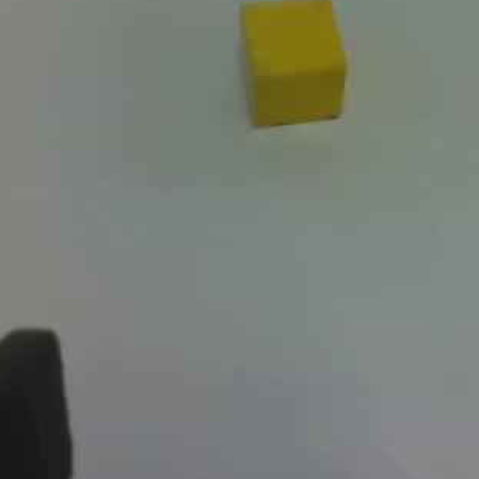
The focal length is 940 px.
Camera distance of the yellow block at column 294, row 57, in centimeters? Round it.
38 cm, roughly.

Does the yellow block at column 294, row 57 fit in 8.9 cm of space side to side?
Yes

